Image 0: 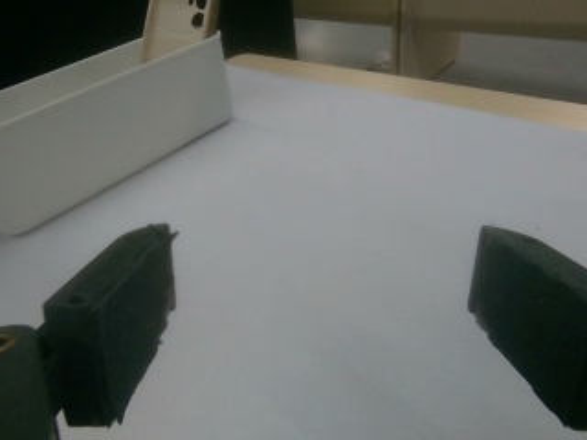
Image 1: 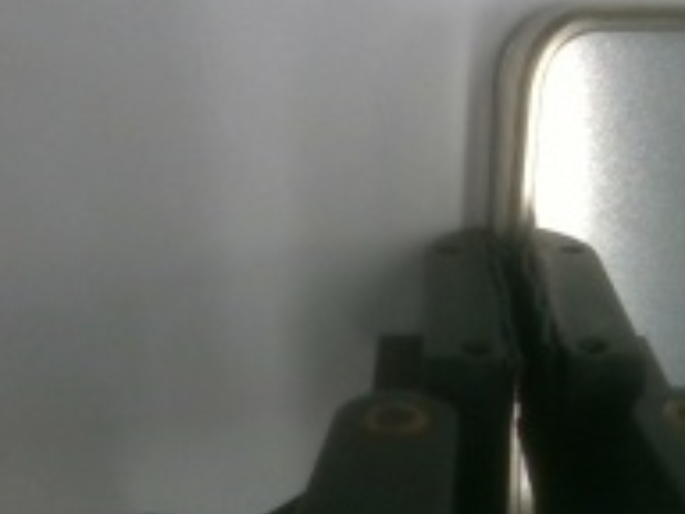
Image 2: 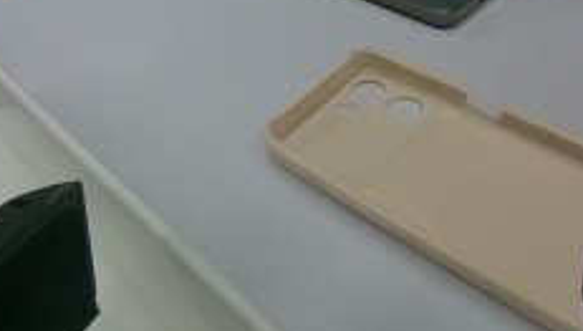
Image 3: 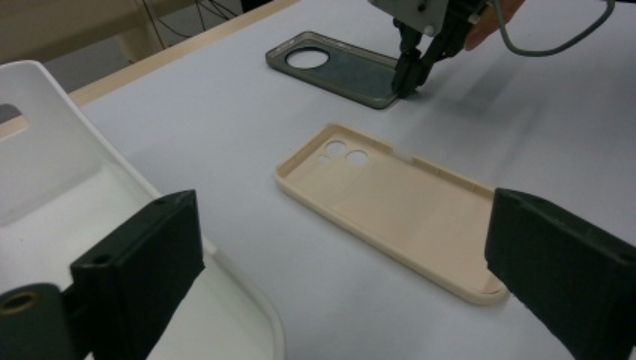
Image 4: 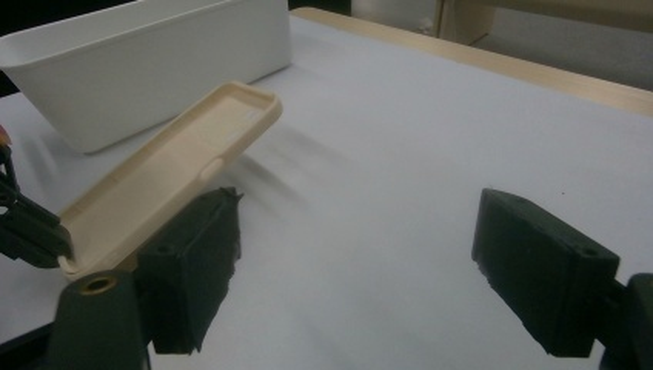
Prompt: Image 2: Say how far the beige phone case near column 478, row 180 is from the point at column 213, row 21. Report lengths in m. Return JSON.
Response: {"result_m": 0.185}

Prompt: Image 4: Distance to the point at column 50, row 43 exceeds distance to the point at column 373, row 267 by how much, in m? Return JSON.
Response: {"result_m": 0.114}

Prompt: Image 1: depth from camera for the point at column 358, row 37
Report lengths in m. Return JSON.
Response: {"result_m": 0.095}

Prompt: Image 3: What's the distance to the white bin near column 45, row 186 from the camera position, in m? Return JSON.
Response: {"result_m": 0.256}

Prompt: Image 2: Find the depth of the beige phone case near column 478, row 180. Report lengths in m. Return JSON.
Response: {"result_m": 0.226}

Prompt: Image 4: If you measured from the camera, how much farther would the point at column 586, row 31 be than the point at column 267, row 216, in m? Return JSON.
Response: {"result_m": 1.772}

